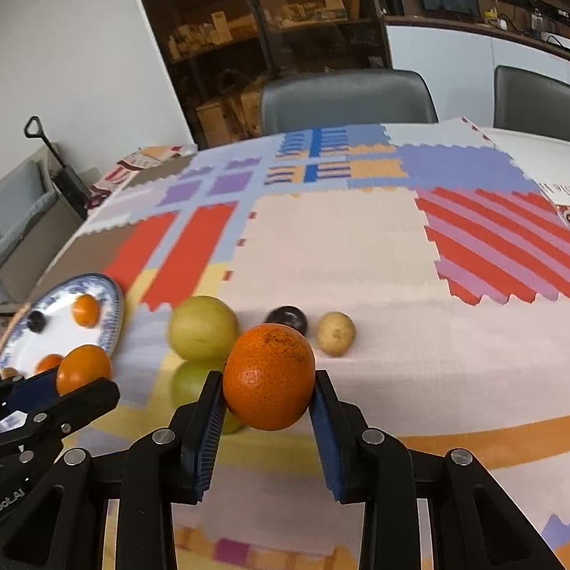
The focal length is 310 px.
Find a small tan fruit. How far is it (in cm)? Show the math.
Location: (335, 335)
Endpoints: (322, 350), (347, 316)
Apparent size = √((347 − 322)² + (350 − 316)²) = 42 px
Real size ≈ 2.6 cm
Depth = focal length × real size / apparent size = 310 × 2.6 / 42 = 19.2 cm
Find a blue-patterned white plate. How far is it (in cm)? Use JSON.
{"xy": [63, 335], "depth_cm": 27.9}
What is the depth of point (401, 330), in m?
0.196
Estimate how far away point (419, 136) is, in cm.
41.4
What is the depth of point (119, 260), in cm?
35.6
